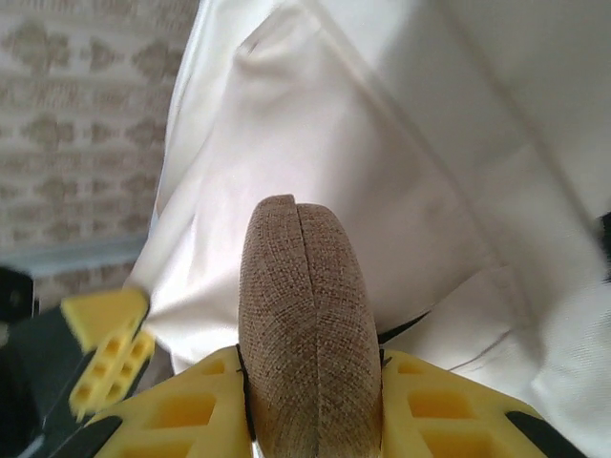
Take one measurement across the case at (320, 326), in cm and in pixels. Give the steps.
Actual size ≈ 2.9 cm
Edges: (239, 326), (374, 326)
Apparent size = 374 − 239 = 135 px
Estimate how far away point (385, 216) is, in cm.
15.0
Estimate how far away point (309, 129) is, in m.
0.169
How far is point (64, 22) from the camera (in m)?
0.419
